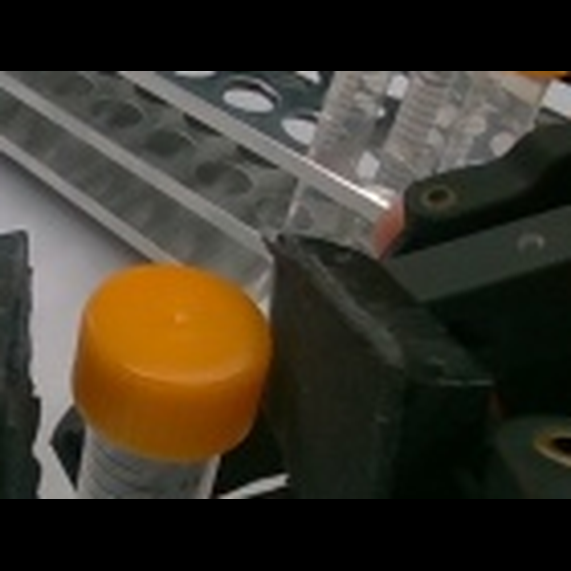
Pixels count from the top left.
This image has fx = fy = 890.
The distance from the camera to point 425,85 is 259 mm.
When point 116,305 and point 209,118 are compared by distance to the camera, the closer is point 116,305.
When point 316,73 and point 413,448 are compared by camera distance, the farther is point 316,73.
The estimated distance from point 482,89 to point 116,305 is 154 mm.
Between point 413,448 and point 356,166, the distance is 184 mm.
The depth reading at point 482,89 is 229 mm.
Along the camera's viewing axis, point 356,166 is 255 mm out.
